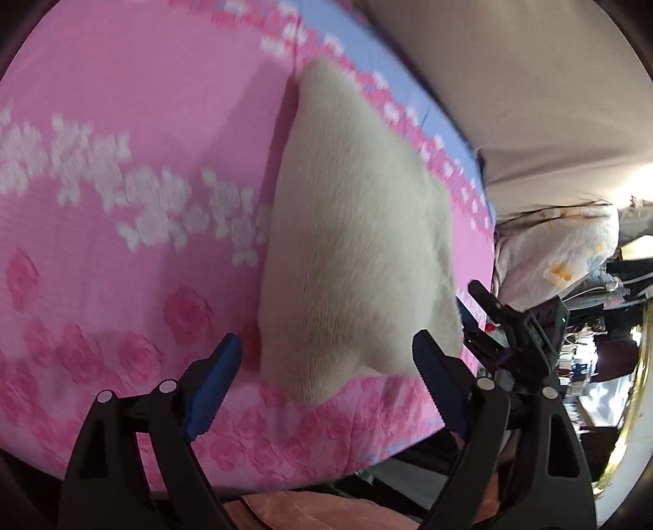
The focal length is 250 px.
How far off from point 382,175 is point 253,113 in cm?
11.5

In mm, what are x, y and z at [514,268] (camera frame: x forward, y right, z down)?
(708, 666, 0)

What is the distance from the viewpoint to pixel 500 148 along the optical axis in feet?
1.640

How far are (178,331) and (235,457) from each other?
4.37 inches

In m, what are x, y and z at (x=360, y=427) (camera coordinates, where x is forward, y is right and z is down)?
(0.241, 0.038, 0.178)

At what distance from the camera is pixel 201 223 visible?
144 millimetres

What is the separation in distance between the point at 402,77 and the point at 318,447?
575mm

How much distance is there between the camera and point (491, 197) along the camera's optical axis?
2.152ft

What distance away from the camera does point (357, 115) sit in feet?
0.544

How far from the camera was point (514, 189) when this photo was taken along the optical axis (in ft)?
1.903

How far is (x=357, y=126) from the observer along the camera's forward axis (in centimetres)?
16.3

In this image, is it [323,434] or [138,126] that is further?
[323,434]

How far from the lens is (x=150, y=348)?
11.9 centimetres

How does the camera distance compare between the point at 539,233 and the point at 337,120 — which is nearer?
the point at 337,120

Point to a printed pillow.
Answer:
(559, 249)

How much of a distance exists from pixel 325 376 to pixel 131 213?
0.156 m

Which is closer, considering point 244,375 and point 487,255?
point 244,375

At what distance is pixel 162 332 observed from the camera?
0.125m
